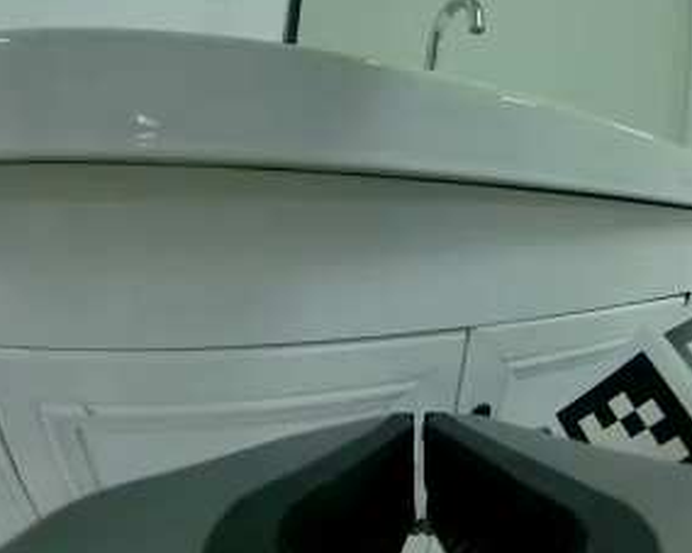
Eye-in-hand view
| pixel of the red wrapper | No red wrapper visible. |
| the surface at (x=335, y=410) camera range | 219 mm. |
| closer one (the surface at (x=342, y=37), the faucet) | The faucet. |
